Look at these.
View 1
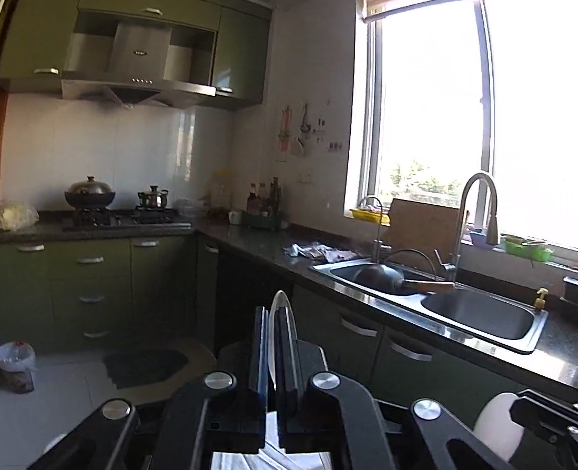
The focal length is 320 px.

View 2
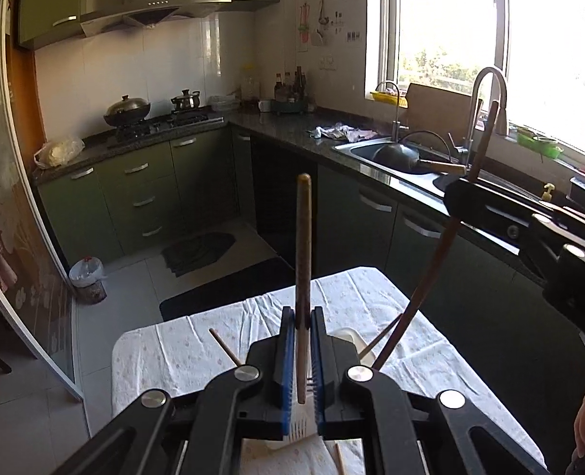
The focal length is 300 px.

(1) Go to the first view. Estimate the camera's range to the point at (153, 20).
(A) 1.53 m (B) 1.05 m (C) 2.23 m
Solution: A
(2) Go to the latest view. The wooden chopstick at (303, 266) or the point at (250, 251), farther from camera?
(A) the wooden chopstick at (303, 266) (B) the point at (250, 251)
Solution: B
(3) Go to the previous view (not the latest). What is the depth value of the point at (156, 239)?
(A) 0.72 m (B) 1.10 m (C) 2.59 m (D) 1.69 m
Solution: D
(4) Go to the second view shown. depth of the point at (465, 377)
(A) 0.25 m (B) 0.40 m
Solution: B
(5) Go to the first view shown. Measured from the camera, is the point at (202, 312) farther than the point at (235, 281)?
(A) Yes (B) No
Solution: A
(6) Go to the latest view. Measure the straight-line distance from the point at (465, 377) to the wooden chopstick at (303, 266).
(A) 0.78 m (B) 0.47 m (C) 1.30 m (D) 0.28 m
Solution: B
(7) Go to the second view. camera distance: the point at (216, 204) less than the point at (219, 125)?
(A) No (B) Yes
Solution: A
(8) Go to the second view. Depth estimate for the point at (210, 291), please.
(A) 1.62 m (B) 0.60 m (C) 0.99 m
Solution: A
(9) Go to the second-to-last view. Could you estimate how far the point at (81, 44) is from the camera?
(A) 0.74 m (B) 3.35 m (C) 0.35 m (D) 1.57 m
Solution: D
